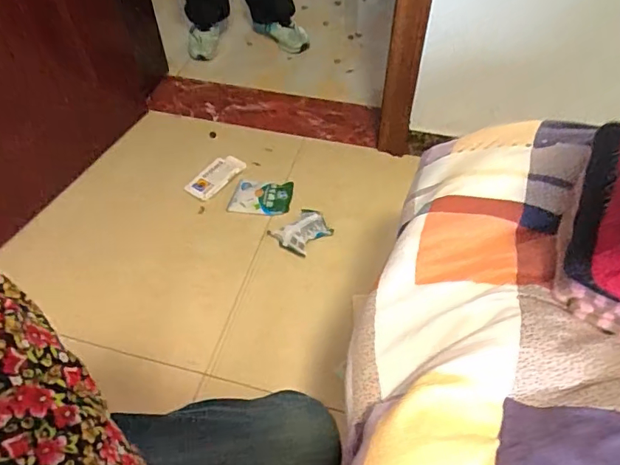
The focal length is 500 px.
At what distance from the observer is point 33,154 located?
1126mm

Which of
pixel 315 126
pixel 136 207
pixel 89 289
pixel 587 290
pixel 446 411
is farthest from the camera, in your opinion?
pixel 315 126

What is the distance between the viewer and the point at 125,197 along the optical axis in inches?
53.74

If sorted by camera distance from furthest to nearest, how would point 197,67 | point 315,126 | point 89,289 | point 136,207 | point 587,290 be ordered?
point 197,67 → point 315,126 → point 136,207 → point 89,289 → point 587,290

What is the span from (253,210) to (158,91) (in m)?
0.622

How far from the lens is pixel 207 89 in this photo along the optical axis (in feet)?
5.101

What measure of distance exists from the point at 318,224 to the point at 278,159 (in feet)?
0.875

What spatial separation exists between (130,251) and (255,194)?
343 millimetres

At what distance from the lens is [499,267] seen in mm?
547

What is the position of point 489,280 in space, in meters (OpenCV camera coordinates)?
(0.194, 0.051, 0.538)

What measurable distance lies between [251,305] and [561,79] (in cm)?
95.4

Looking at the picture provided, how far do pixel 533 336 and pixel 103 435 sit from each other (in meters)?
0.373

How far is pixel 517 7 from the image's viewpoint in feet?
3.966

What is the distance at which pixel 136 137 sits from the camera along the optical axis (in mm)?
1567

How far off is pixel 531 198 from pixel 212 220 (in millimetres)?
833

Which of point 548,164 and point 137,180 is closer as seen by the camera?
point 548,164

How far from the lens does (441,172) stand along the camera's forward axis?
70.5cm

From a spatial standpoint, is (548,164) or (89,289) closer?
(548,164)

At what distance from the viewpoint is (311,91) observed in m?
1.862

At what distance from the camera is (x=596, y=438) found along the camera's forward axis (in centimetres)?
40.6

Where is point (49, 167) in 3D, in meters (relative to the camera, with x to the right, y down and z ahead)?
(-0.609, -0.153, 1.151)

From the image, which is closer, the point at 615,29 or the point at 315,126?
the point at 615,29

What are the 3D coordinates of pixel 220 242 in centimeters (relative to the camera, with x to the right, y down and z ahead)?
(-22.2, 2.4, 122.2)
